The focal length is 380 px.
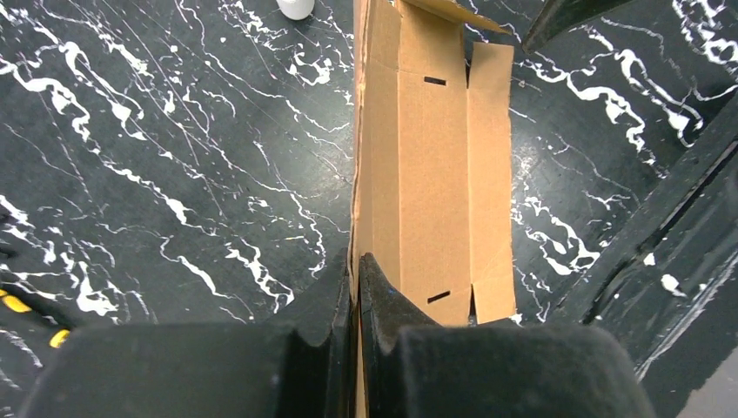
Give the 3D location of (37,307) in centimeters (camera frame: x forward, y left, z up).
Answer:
(36.9, 32.3, -9.5)

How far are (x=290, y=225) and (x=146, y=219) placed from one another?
14.2 cm

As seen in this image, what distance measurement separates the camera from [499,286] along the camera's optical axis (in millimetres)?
343

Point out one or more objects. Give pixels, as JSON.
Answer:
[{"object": "cardboard", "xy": [435, 157]}]

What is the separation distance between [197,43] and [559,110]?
0.35m

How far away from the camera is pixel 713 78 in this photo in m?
0.35

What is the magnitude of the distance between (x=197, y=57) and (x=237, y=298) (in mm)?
237

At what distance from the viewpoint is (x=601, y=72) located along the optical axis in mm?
354

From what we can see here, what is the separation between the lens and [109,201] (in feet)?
1.20

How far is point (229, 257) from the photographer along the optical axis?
1.197 ft

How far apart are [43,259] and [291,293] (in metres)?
0.25

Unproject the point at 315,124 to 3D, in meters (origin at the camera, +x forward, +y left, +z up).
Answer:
(0.360, 0.045, 0.084)

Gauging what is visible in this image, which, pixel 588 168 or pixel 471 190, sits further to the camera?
pixel 588 168

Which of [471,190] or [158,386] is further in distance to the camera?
[471,190]

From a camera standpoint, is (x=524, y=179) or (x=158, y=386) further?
(x=524, y=179)

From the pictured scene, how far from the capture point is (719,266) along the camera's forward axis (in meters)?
0.36

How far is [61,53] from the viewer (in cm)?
36.3

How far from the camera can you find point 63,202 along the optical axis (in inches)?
14.43
